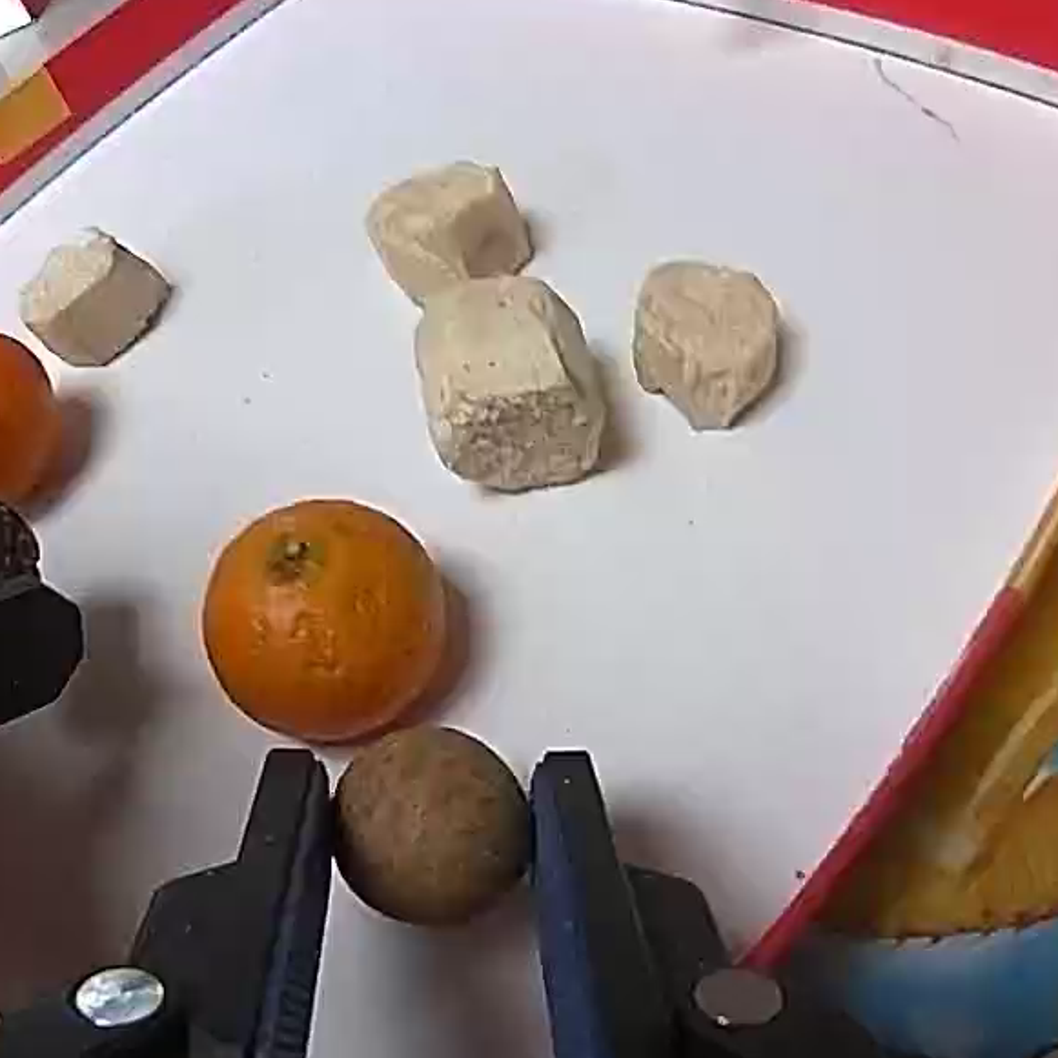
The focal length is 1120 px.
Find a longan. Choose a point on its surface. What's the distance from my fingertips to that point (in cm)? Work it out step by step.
Where the fingertips would meet: at (436, 800), depth ≈ 12.9 cm
Longan: at (430, 825), depth ≈ 11.2 cm
Ahead = object depth - fingertip depth = 11.2 - 12.9 = -1.7 cm
Right of the fingertips ≈ -0.1 cm
Down from the fingertips ≈ -0.2 cm
Total distance = √(ahead² + right² + down²) = √((-1.7)² + (-0.1)² + (-0.2)²) = 1.7 cm
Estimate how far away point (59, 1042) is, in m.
0.073
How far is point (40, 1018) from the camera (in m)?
0.075
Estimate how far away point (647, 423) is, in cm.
17.5
